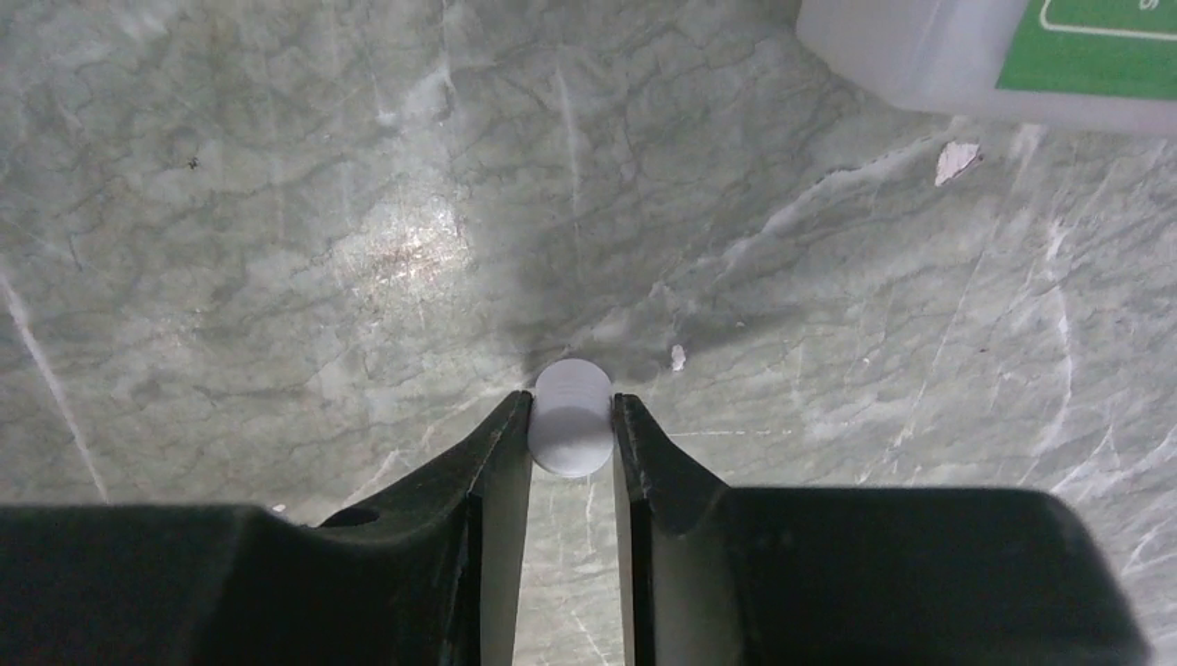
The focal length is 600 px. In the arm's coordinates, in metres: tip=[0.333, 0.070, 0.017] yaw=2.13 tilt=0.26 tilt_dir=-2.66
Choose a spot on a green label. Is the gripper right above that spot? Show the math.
Green label: at (1093, 47)
Where the gripper would land: (576, 405)
Gap right in the picture: about 0.065 m
Gap up in the picture: about 0.088 m
Picture right, in the arm's axes = (cos(yaw), sin(yaw)) = (cos(2.13), sin(2.13)) = (-0.531, 0.848)
Picture up, in the arm's axes = (-sin(yaw), cos(yaw)) = (-0.848, -0.531)
Move = gap right * picture right + gap up * picture up = 0.065 * (-0.531, 0.848) + 0.088 * (-0.848, -0.531) = (-0.109, 0.008) m
Goal = tip + move = (0.333, 0.070) + (-0.109, 0.008) = (0.224, 0.078) m
Distance to move = sqrt((-0.109)^2 + 0.008^2) = 0.109 m
Lined up (within 0.02 m)? 0.109 >= 0.02, so no
